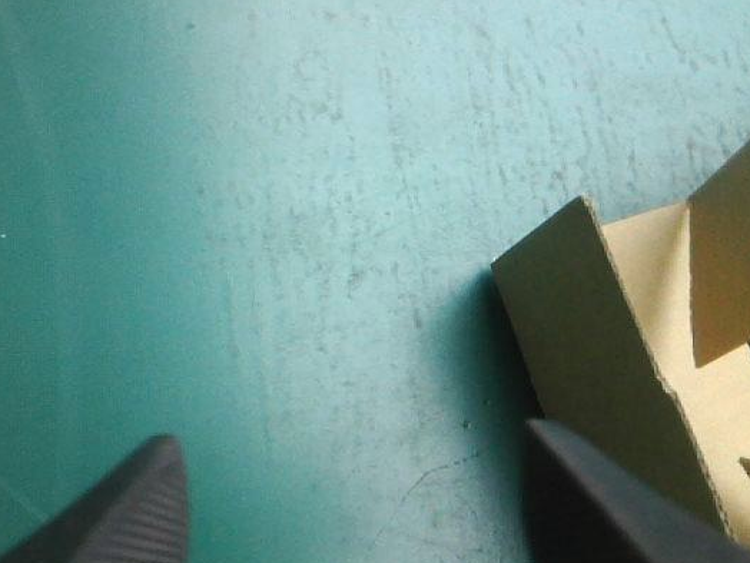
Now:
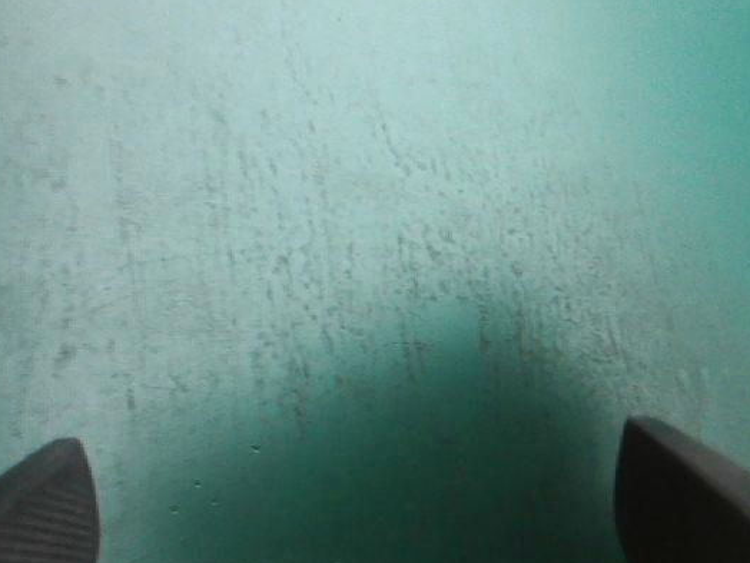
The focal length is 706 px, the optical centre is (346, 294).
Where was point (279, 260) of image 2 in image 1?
[554, 175]
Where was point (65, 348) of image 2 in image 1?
[355, 271]
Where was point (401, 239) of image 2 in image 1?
[691, 145]
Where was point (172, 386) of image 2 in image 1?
[454, 305]
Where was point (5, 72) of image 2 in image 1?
[283, 14]
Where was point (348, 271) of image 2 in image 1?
[631, 183]
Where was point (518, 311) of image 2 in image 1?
out of view
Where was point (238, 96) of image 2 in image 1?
[500, 7]
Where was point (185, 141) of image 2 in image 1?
[450, 60]
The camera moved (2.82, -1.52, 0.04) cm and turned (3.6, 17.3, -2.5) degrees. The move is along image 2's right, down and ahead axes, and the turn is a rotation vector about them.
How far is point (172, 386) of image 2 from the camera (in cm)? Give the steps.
Match in image 1: (454, 305)
Lens distortion: small
Corrected for the turn = (454, 305) rotated by (-3.6, -17.3, 2.5) degrees = (238, 350)
Parallax in x = 238 - 172 = 66 px
Pixels from centre = 238 - 346 = -108 px
Depth = (focal length * move right - pixels from centre * move ahead) / parallax = (706 * 2.82 - (-108) * 0.04) / 66 = (1990.92 - (-4.32)) / 66 = 1995.24 / 66 = 30.2 cm
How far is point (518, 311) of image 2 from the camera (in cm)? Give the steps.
Match in image 1: out of view, so can't triangulate
Estimated depth ~ 40.5 cm
